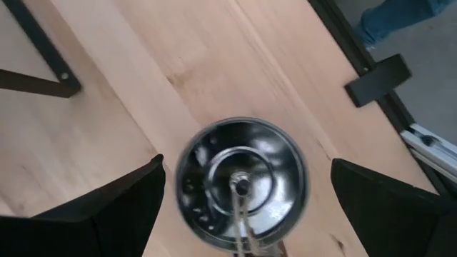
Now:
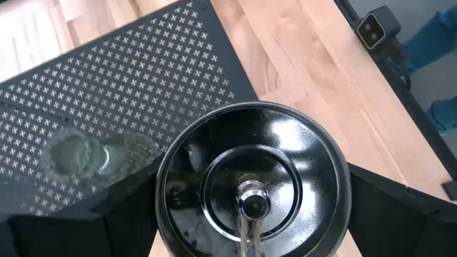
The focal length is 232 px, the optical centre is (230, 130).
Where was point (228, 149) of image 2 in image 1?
moved
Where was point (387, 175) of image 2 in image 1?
[268, 86]
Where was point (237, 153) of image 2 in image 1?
moved
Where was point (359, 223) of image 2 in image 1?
on the gripper
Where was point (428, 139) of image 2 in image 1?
[323, 19]
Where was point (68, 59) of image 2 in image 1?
out of view
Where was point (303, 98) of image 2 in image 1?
out of view
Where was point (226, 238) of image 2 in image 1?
moved
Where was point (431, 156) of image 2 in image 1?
[329, 46]
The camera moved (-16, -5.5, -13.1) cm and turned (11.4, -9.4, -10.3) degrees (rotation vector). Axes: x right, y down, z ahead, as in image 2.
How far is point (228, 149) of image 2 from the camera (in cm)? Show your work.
Match in image 1: it moved, so can't triangulate
Depth by eye ≈ 8.5 cm
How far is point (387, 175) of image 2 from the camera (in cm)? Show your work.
Match in image 1: (268, 86)
Lens distortion: small
With the camera's turn undone = (268, 86) rotated by (-11.4, 9.4, 10.3) degrees = (311, 143)
Disparity in x = 311 - 387 = -76 px
Pixels from centre = 311 - 230 = 81 px
Depth = (focal length × move right - pixels from centre × move ahead) / disparity = (232 × (-16) - 81 × (-13.1)) / (-76) = (-3712 - (-1061.1)) / (-76) = -2650.9 / (-76) = 34.9 cm
